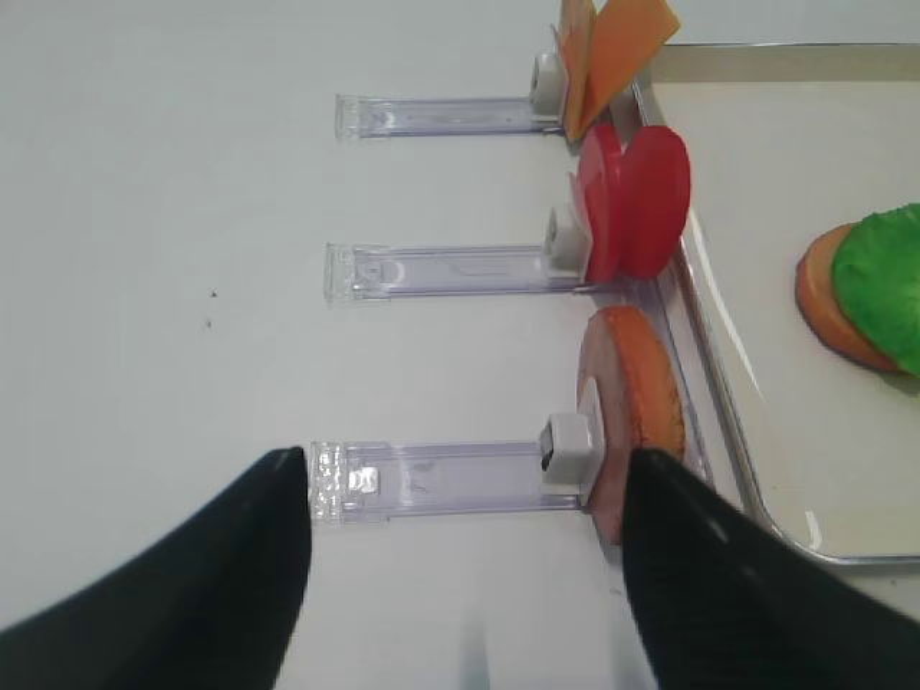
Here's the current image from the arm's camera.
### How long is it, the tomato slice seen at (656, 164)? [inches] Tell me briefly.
It comes to about 3.0 inches.

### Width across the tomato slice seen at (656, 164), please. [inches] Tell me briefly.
Approximately 1.2 inches.

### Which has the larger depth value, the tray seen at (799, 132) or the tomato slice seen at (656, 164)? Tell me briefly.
The tray sits farther back.

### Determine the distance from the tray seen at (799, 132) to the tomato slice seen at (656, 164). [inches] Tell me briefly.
My estimate is 7.6 inches.

